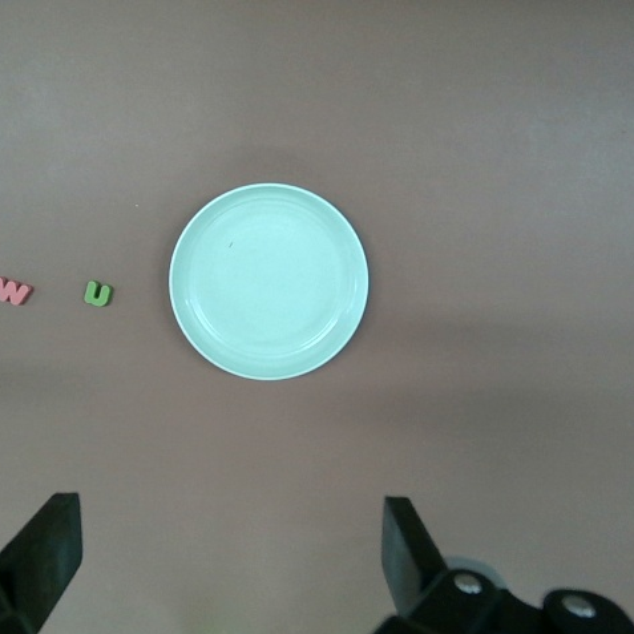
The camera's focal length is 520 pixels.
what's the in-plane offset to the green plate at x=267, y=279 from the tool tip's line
Right 1.2 centimeters; up 5.9 centimeters.
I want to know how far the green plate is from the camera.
53.4 centimeters.
